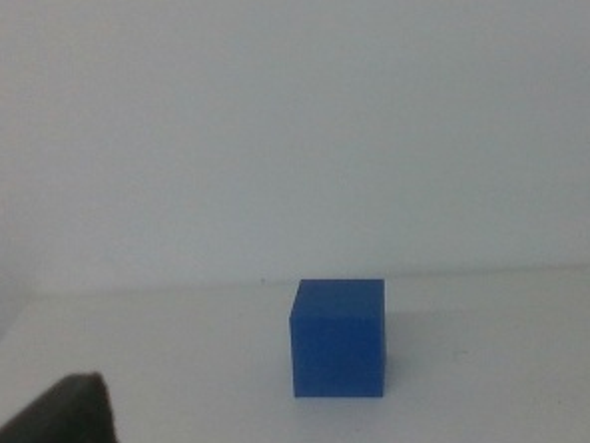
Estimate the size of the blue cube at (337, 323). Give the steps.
Physical span ~ 6.8 cm
Endpoints: (337, 280), (337, 398)
Span in pixels = 398 - 280 = 118 px
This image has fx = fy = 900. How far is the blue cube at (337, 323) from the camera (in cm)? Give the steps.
Distance from the camera = focal length * physical span / span in pixels = 900 * 6.8 / 118 = 51.9 cm
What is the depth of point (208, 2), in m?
0.602
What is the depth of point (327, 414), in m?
0.505
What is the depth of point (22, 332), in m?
0.618
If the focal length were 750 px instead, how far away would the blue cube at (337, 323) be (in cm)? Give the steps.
Distance from the camera = focal length * physical span / span in pixels = 750 * 6.8 / 118 = 43.2 cm
